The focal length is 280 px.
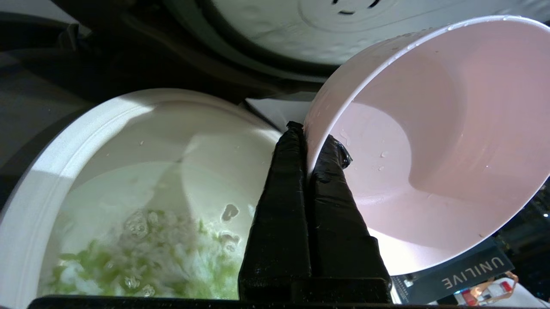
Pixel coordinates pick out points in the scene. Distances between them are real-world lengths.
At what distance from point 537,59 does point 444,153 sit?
0.071 metres

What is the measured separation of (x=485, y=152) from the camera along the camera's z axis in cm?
17.5

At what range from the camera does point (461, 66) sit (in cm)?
15.1

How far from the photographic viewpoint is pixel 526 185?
0.162 metres

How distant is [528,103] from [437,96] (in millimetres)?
43

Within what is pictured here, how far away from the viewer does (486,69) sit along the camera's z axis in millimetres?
147

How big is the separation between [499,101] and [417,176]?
64 millimetres

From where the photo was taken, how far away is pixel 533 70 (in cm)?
13.5

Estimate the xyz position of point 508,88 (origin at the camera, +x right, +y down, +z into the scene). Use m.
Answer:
(0.127, -0.037, 0.150)

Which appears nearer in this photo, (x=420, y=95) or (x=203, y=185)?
(x=420, y=95)

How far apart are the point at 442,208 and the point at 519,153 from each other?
53mm

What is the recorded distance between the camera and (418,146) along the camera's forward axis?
184 millimetres

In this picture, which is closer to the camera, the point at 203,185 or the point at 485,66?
the point at 485,66

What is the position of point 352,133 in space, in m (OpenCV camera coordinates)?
(0.049, -0.015, 0.174)

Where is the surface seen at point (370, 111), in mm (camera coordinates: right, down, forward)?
(59, -28, 170)

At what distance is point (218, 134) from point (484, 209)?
18.7cm

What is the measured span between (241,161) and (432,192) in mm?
142

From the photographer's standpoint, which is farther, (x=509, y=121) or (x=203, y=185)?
(x=203, y=185)

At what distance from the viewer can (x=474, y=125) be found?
0.567ft

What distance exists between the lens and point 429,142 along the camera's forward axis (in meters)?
0.183

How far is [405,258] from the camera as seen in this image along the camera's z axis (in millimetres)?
178
